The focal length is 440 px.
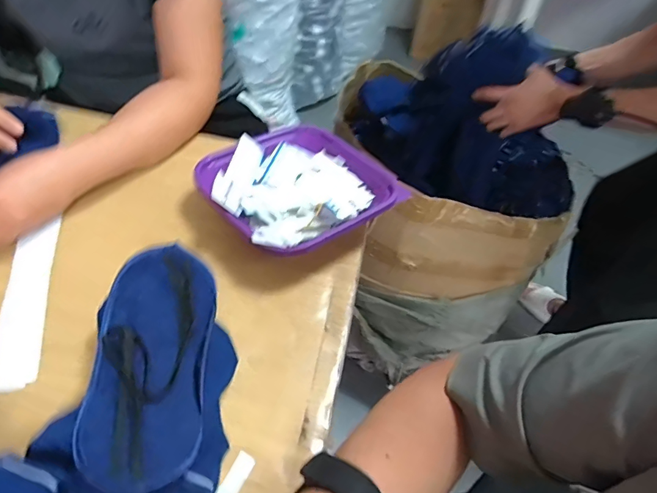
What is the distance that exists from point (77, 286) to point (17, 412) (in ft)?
0.40

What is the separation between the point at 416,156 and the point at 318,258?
28.47 inches

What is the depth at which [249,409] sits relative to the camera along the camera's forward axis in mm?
351

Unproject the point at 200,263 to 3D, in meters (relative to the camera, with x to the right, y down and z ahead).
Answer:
(-0.107, 0.015, 0.366)

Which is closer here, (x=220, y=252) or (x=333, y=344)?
(x=333, y=344)

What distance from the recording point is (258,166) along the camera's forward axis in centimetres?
50.2

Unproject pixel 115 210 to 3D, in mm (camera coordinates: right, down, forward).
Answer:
(-237, -40, 482)

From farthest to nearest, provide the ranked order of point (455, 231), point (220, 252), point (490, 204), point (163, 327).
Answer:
point (490, 204) > point (455, 231) > point (220, 252) > point (163, 327)

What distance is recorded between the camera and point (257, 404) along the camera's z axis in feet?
1.17

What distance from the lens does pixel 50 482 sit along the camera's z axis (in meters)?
0.26

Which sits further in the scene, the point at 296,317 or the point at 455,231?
the point at 455,231

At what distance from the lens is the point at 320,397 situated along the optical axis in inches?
14.37

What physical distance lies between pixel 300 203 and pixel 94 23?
419 mm

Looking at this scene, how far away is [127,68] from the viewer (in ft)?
2.30

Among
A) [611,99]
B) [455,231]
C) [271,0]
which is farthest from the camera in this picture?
[271,0]

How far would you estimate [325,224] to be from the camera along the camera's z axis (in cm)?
46.2

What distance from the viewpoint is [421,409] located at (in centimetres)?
30.8

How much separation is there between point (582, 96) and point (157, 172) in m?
0.67

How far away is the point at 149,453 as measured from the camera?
0.28 meters

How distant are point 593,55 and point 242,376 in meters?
0.93

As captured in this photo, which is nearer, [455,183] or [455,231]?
[455,231]

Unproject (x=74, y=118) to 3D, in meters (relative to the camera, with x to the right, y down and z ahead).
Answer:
(-0.337, -0.169, 0.579)

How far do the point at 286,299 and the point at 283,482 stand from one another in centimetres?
16.5
